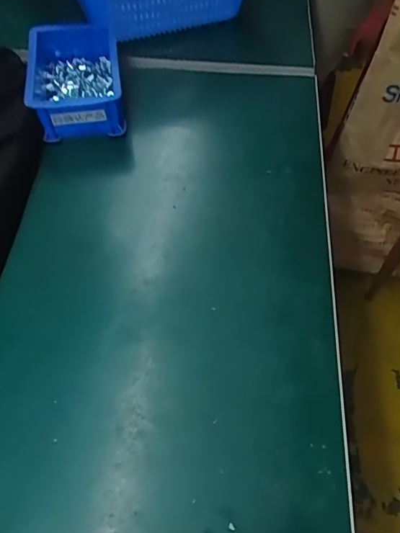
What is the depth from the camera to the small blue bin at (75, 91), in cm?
53.6
